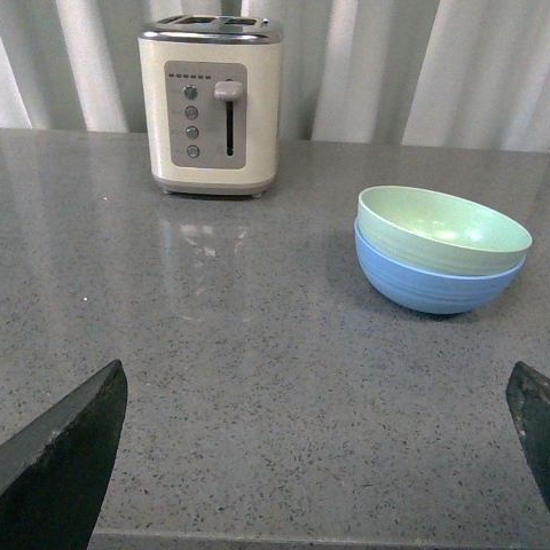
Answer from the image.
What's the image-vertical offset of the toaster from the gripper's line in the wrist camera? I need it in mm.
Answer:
Up: 25 millimeters.
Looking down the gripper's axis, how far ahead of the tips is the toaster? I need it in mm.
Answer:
436 millimeters.
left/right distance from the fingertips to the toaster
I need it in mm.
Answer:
Left: 70 millimeters.
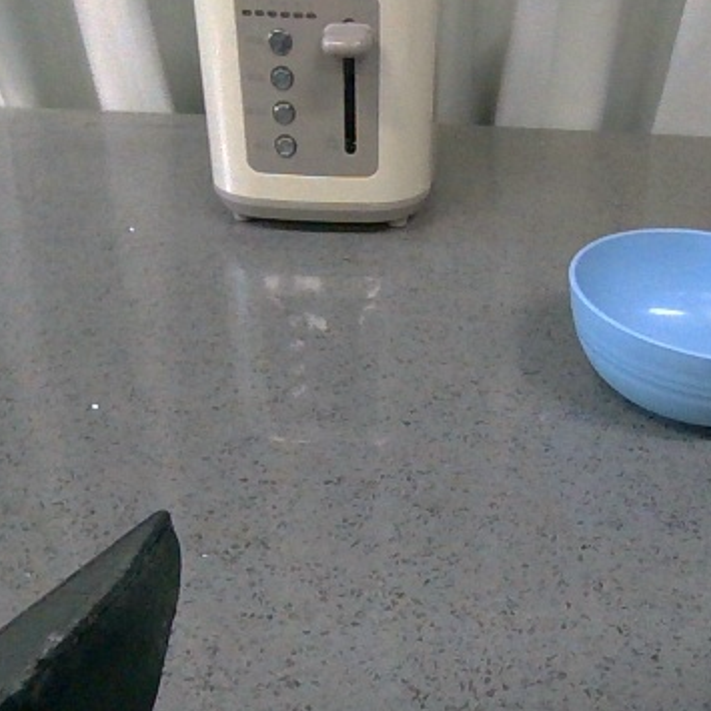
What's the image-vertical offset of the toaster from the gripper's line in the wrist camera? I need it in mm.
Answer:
Up: 26 millimeters.
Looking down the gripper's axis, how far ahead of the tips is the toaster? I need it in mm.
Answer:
434 millimeters.
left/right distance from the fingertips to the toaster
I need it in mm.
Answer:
Left: 74 millimeters.
